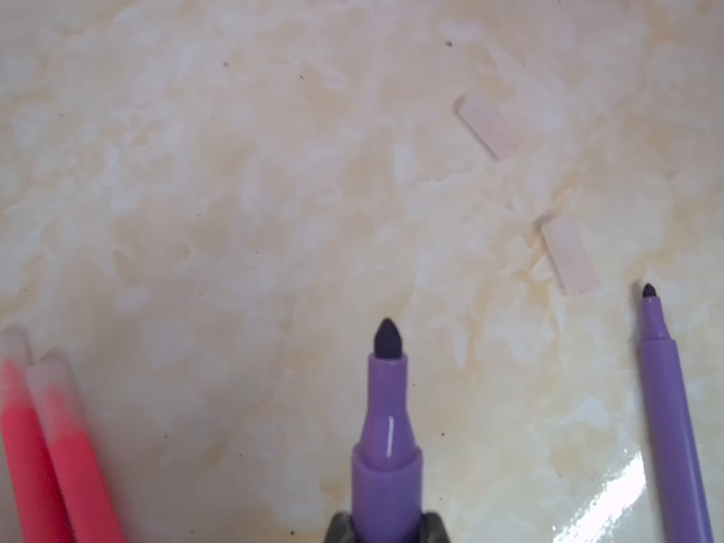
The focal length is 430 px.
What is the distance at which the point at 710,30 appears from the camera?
0.804 ft

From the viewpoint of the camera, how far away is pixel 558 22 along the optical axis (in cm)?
25.5

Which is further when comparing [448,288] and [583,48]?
[583,48]

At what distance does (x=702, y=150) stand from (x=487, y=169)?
11.5 centimetres

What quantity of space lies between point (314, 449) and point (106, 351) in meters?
0.114

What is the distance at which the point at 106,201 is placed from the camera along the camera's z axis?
0.805 feet

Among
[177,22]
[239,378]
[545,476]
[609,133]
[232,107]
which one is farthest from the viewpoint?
[177,22]

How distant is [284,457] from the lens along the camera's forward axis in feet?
0.653

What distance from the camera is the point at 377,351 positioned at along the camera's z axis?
7.7 centimetres

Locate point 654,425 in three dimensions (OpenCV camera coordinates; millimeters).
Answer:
(130, 64, 184)

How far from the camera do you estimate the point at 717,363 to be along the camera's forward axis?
0.637ft

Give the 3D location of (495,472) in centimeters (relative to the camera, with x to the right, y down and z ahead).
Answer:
(6.0, 8.5, 18.9)

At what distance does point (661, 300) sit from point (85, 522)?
0.273m

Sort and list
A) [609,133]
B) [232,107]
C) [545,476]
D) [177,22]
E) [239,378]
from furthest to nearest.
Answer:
[177,22]
[232,107]
[609,133]
[239,378]
[545,476]

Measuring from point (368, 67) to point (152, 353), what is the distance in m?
0.187

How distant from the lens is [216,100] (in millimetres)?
258

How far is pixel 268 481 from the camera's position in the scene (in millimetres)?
197

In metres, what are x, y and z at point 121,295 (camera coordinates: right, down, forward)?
(-0.122, 0.012, 0.229)

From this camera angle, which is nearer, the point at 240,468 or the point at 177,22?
the point at 240,468

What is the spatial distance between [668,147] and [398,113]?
14.7 centimetres

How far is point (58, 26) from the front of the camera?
0.283 metres

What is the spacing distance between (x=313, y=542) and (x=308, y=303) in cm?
10.2

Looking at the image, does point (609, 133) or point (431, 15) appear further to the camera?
point (431, 15)
